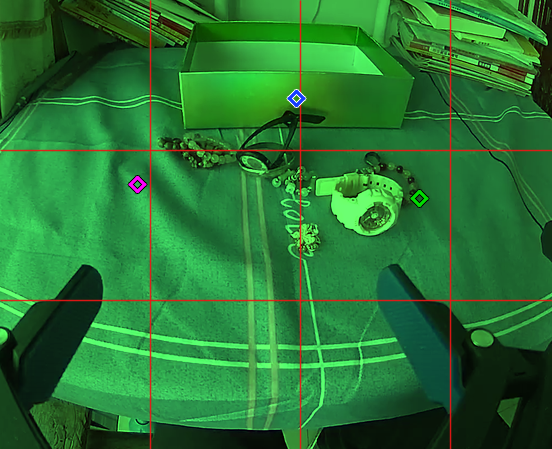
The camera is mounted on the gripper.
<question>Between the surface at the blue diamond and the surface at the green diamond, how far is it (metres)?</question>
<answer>Approx. 0.173 meters</answer>
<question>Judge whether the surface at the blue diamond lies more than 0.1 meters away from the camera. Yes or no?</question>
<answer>Yes</answer>
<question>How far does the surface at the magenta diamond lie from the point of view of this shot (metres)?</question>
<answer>Approx. 0.305 meters</answer>
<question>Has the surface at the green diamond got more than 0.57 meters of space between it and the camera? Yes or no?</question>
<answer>No</answer>
